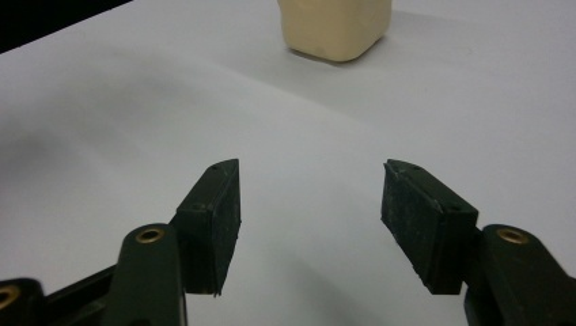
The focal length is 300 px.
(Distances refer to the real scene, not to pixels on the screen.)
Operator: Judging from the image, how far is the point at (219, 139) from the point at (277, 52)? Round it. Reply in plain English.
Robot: The Euclidean distance from the point at (219, 139) to the point at (277, 52) measures 0.13 m.
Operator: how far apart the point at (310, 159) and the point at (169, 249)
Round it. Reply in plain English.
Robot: As the crow flies, the point at (310, 159) to the point at (169, 249) is 0.14 m.
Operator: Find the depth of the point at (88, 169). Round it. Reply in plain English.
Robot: The distance between the lens and the point at (88, 169) is 0.21 m.
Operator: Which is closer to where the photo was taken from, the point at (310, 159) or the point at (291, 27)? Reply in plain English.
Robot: The nearer to the camera, of the point at (310, 159) and the point at (291, 27), is the point at (310, 159).
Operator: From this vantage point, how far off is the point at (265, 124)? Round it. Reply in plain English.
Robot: The point at (265, 124) lies at roughly 0.22 m from the camera.
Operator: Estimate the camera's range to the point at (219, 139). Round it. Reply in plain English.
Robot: The z-distance from the camera to the point at (219, 139) is 0.21 m.
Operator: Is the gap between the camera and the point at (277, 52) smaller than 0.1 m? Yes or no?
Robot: no
